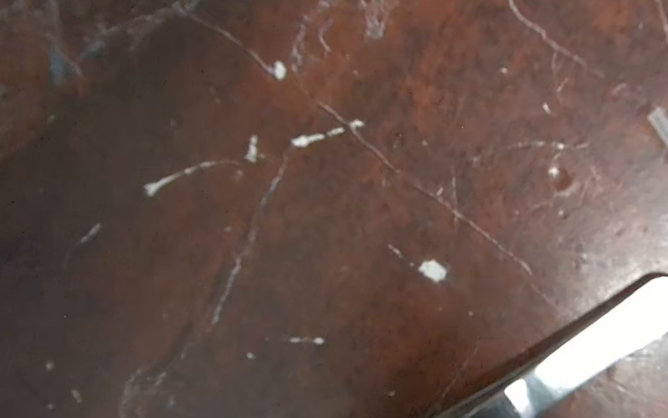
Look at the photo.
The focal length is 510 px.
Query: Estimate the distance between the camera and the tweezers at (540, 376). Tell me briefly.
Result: The depth is 0.096 m.
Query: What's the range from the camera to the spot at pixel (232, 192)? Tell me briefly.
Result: The spot at pixel (232, 192) sits about 0.108 m away.
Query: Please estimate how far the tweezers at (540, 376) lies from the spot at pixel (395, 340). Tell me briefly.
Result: Roughly 0.030 m.
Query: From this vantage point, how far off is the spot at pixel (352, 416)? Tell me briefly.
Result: Roughly 0.108 m from the viewpoint.
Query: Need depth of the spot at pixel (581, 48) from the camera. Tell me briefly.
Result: Somewhere near 0.087 m.
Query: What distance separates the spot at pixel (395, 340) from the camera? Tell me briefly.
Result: 0.104 m.
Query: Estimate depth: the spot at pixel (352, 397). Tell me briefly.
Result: The depth is 0.108 m.
